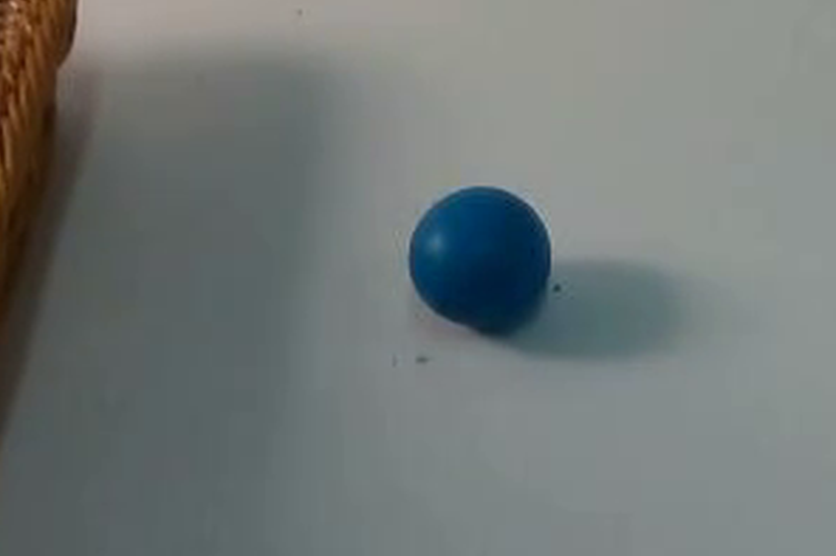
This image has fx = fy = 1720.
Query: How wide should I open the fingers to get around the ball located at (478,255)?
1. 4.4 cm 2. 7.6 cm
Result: 1
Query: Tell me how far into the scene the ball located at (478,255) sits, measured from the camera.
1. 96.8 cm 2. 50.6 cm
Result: 2
